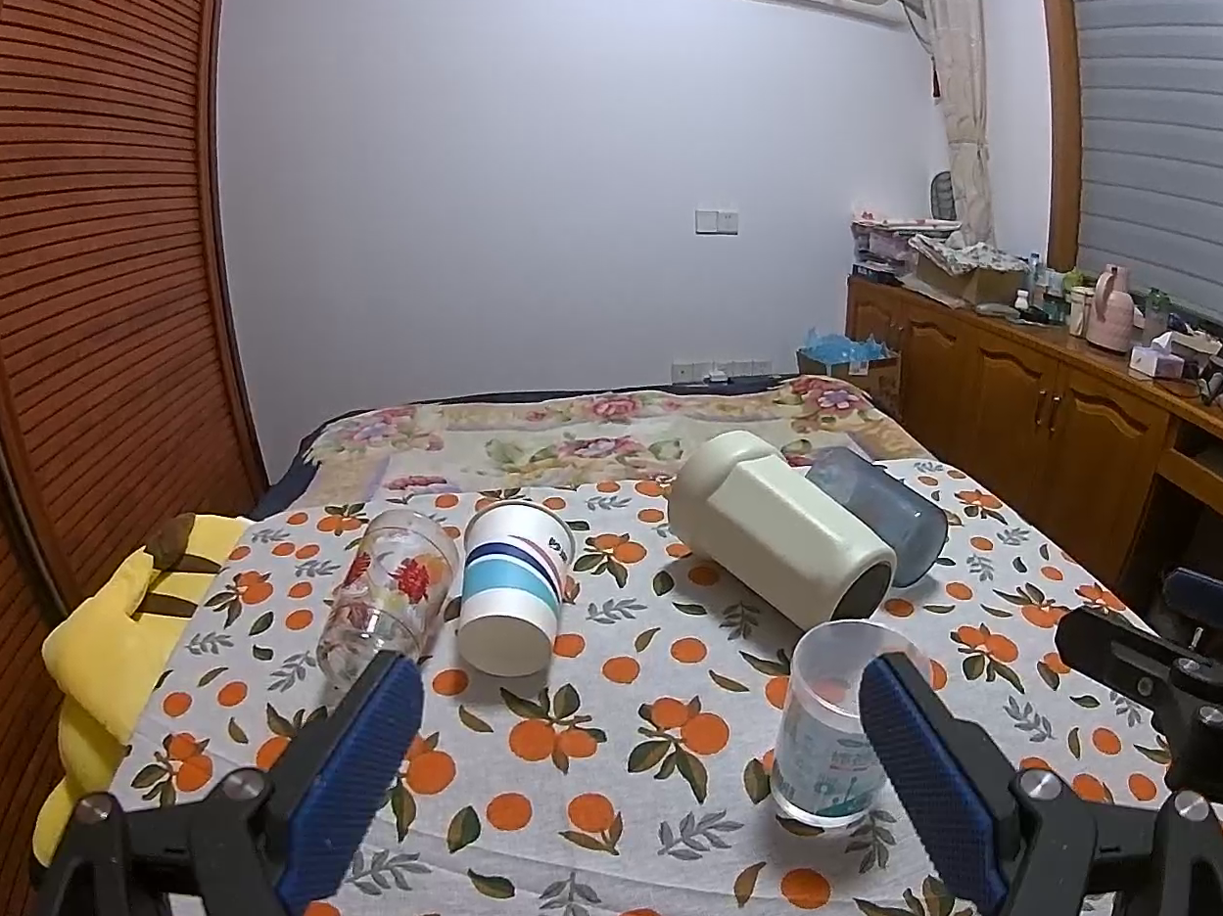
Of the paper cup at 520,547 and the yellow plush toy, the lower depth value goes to the paper cup.
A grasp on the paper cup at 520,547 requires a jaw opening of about 5.4 cm.
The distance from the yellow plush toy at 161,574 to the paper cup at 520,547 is 49.3 cm.
